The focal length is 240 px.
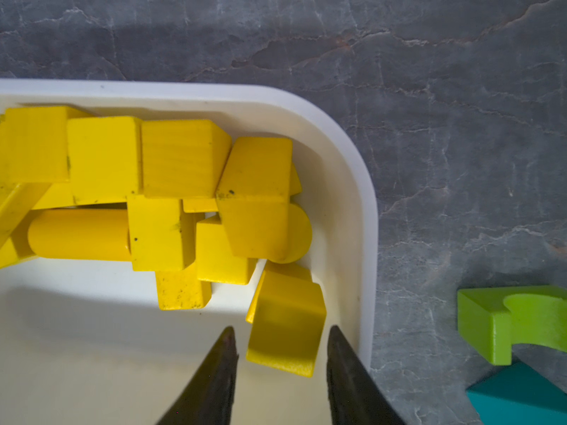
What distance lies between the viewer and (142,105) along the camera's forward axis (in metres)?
0.092

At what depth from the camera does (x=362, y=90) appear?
0.483 feet

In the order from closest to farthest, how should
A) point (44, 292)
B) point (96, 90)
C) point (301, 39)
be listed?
point (96, 90) < point (301, 39) < point (44, 292)

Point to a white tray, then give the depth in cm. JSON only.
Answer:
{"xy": [361, 205], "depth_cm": 8.9}

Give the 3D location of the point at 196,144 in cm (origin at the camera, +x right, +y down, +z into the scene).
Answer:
(-3.4, -2.5, 9.3)

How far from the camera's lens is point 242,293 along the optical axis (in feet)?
0.525

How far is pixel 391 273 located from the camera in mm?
158

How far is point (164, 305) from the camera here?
14.7 cm

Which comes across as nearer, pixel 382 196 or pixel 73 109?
pixel 73 109

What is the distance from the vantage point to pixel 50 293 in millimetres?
167

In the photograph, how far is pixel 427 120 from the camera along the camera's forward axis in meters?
0.147

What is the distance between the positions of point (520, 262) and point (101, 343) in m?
0.284

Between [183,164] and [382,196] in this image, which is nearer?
[183,164]

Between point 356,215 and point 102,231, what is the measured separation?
0.444ft

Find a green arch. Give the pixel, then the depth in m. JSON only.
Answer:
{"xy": [534, 323], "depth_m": 0.144}

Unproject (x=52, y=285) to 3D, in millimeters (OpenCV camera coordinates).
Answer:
(-163, 48, 166)

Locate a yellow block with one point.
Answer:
[284, 323]

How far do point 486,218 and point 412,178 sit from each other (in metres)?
0.051

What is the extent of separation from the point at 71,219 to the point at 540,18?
29.1 centimetres

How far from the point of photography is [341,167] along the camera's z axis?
9.4 cm
